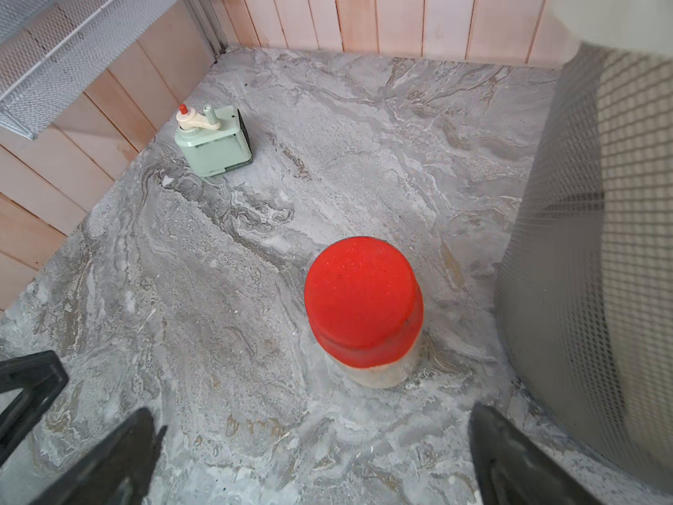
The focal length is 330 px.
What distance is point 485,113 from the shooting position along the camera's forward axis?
40.3 centimetres

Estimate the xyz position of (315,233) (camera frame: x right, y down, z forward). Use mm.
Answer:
(-26, -21, 373)

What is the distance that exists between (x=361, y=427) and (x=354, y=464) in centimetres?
2.5

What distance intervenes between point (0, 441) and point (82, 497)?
0.113 meters

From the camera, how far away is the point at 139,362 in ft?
1.132

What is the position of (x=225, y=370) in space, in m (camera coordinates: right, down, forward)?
(-0.112, 0.109, 0.321)

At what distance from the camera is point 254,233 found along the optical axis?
39.2 cm

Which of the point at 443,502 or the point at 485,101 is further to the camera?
the point at 485,101

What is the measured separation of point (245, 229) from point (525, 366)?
31.0 cm

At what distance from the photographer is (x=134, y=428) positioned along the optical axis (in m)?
0.083

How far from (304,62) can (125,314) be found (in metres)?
0.447

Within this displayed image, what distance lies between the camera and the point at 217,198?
0.432 metres

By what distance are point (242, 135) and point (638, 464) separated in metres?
0.455

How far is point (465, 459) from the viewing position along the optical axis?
0.252m

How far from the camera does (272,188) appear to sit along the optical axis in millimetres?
419

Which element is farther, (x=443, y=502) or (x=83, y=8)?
(x=83, y=8)

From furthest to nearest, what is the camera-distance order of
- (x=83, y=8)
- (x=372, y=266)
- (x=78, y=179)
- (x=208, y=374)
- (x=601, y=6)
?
(x=78, y=179)
(x=83, y=8)
(x=208, y=374)
(x=372, y=266)
(x=601, y=6)

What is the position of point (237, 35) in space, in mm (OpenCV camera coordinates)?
(-194, -395, 610)

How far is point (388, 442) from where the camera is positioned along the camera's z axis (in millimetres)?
267

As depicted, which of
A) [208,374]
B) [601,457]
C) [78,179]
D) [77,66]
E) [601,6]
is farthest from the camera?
[78,179]

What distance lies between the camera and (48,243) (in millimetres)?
509

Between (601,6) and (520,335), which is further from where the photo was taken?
(520,335)

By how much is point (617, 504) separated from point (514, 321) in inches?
4.57
